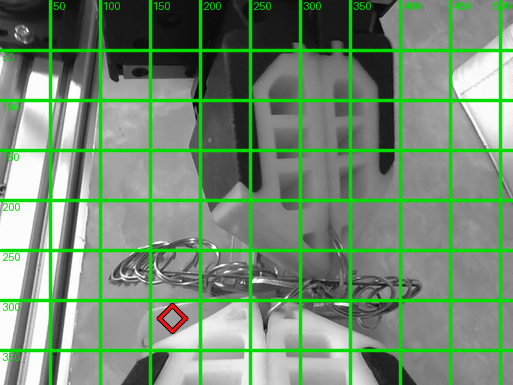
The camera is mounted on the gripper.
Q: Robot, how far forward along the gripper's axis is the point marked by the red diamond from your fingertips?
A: 8 millimetres.
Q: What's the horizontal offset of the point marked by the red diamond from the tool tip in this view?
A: 31 millimetres left.
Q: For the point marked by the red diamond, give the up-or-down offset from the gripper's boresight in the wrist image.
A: 10 millimetres down.
